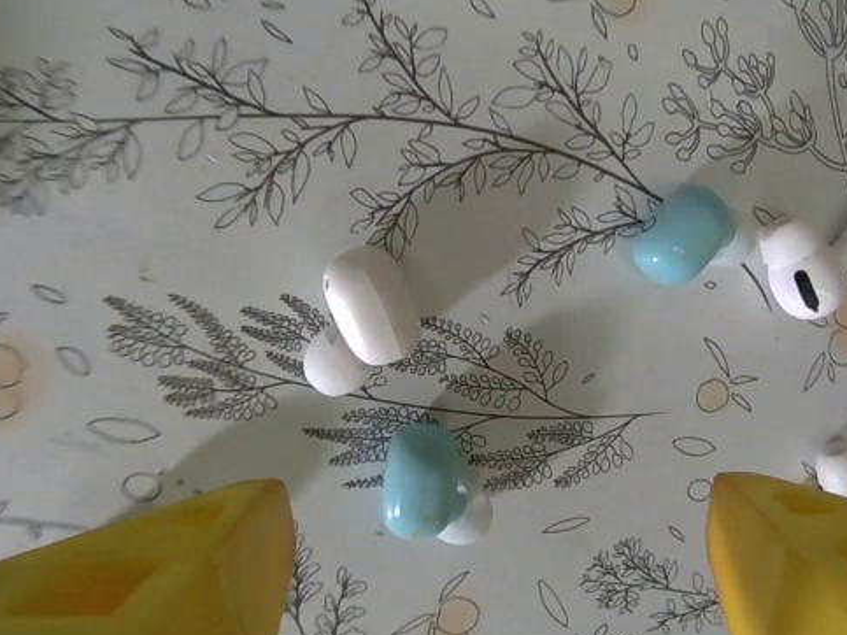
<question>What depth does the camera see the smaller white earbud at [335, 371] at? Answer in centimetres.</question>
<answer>12.1cm</answer>
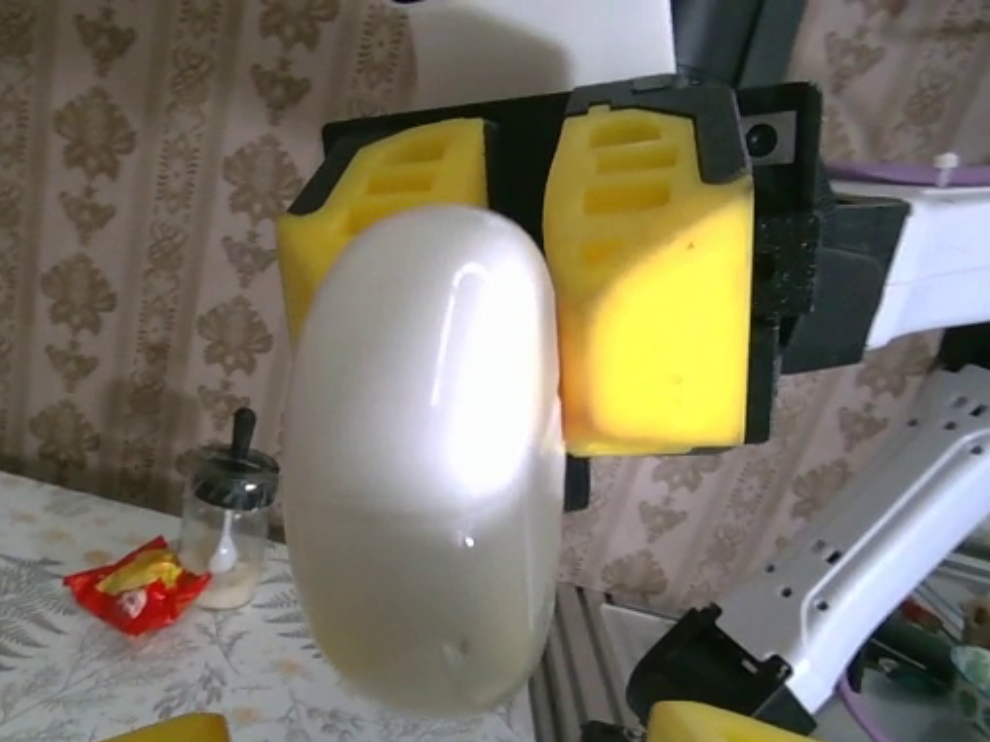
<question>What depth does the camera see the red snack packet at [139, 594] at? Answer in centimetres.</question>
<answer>50.0cm</answer>
